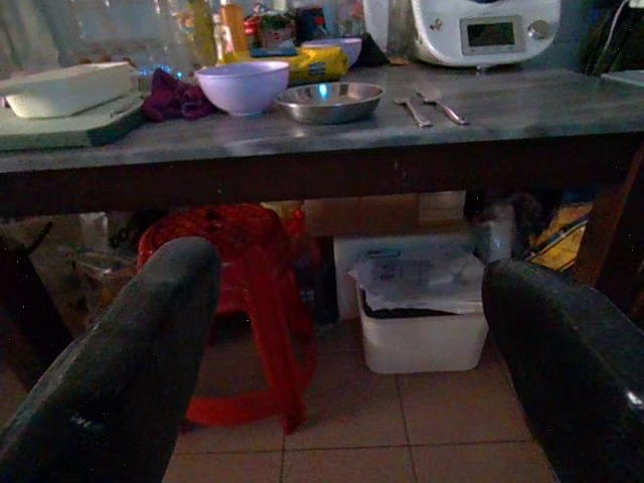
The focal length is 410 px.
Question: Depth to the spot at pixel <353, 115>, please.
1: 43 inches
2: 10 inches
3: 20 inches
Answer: 3

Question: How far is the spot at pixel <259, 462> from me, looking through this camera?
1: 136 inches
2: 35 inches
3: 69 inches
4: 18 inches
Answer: 2

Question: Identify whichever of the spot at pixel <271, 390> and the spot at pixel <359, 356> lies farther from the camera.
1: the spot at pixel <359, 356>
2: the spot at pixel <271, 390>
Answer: 1

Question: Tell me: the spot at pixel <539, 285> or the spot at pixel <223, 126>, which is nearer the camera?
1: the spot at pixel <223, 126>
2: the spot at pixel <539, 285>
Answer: 2

